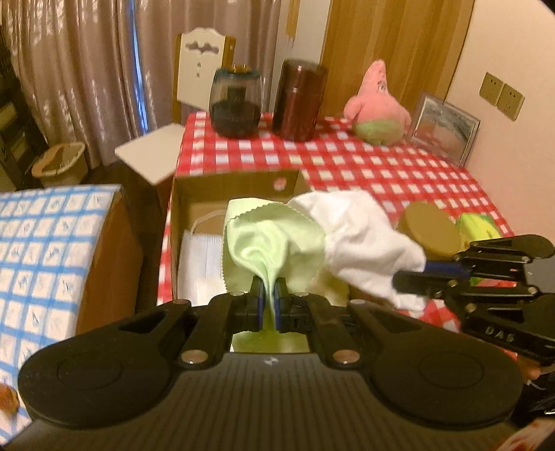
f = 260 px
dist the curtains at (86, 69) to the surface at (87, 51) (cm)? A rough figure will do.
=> 12
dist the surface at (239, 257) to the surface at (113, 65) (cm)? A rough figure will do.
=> 163
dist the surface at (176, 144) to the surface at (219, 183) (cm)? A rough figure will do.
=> 85
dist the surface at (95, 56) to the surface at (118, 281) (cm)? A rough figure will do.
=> 131
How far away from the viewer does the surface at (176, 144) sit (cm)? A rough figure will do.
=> 113
